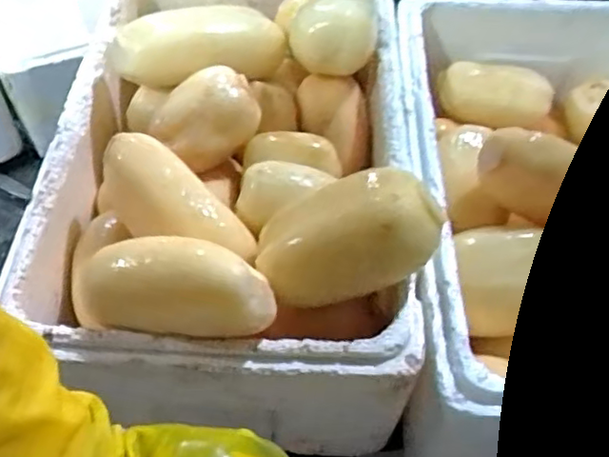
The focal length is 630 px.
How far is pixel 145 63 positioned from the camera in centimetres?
55.2

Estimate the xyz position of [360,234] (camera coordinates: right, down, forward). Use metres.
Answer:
(0.035, 0.004, 0.398)

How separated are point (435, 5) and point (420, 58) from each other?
8.5cm

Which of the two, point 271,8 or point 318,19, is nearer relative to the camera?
point 318,19

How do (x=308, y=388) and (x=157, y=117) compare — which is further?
(x=157, y=117)

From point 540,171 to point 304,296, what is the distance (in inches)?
8.82

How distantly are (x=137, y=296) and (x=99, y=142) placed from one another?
0.873ft

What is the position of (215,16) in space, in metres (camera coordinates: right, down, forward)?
(-0.082, -0.194, 0.581)

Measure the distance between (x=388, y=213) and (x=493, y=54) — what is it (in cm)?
37.0

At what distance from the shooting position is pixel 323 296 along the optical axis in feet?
1.395

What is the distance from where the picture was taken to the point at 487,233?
513mm

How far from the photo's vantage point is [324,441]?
1.641 ft

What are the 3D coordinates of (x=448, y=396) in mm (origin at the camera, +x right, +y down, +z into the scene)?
(92, 107, 405)

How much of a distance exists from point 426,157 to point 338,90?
119 millimetres

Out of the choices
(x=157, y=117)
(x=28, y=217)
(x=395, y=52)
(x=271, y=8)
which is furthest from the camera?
(x=271, y=8)

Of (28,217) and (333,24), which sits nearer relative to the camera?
(28,217)

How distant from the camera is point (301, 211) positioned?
430 mm

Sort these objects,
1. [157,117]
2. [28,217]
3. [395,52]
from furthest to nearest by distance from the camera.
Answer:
[395,52] > [157,117] > [28,217]

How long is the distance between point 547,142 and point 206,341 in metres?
0.308

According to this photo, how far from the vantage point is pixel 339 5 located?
56.4 cm

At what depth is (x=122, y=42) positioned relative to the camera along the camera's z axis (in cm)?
55.0

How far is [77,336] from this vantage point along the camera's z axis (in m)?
0.412

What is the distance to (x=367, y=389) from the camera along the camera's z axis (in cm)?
42.7
